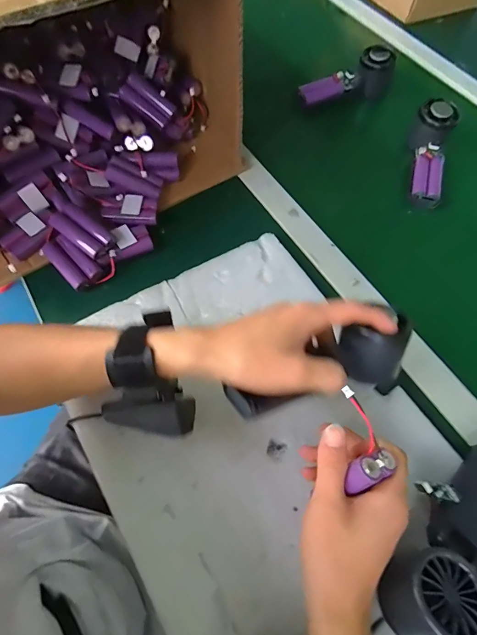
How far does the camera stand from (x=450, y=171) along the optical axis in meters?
0.604

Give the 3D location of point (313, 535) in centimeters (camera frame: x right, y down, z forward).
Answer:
(5.0, 14.6, 24.4)

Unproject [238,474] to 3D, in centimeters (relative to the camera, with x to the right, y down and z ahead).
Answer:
(0.0, 14.0, 32.6)

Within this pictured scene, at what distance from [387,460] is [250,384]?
0.110 metres

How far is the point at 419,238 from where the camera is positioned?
629 mm

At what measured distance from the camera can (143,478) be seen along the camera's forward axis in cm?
31.7

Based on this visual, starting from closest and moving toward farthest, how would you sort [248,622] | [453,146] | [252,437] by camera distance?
[248,622]
[252,437]
[453,146]

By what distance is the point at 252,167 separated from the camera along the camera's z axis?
20.04 inches

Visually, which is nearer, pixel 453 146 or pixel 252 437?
pixel 252 437

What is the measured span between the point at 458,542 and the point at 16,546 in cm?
38.7

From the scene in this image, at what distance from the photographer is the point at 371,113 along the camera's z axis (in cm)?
62.0

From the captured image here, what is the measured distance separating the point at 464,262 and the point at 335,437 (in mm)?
507

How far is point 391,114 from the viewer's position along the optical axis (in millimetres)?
616

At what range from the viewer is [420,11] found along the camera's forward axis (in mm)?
732

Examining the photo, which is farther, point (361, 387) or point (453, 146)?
point (453, 146)

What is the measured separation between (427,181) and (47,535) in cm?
61.7

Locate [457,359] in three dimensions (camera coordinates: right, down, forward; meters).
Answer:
(0.364, 0.071, 0.609)

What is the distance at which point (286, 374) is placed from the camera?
0.249m

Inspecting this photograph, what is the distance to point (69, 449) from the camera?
1.562ft

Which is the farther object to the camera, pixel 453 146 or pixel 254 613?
pixel 453 146

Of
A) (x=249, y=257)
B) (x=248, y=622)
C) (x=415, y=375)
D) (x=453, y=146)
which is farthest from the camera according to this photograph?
(x=453, y=146)

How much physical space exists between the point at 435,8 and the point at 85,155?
30.30 inches

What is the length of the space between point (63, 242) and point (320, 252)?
0.301 meters
